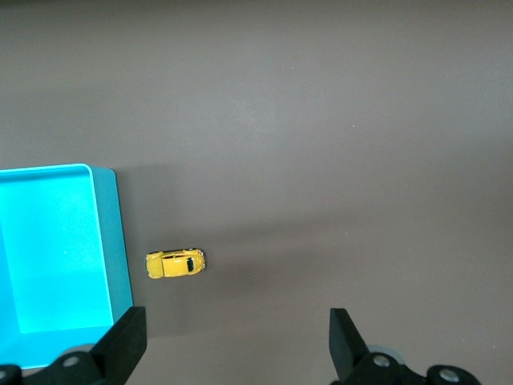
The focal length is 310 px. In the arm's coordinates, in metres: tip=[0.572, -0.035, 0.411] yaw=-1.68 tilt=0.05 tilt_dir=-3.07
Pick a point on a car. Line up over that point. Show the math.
Car: at (187, 261)
Spot straight below the gripper: (251, 202)
Offset right in the image ≈ -0.104 m
Offset up in the image ≈ -0.088 m
Image right, in the arm's axes = (cos(yaw), sin(yaw)) = (cos(-1.68), sin(-1.68)) = (-0.109, -0.994)
Image up, in the arm's axes = (-sin(yaw), cos(yaw)) = (0.994, -0.109)
Move = offset right · image right + offset up · image up = -0.104 · (-0.109, -0.994) + (-0.088) · (0.994, -0.109) = (-0.076, 0.113) m
Target = tip + move = (0.572, -0.035) + (-0.076, 0.113) = (0.496, 0.078) m
Length of the move = √((-0.076)² + 0.113²) = 0.136 m
Already lined up (within 0.02 m)? 0.136 ≥ 0.02, so no
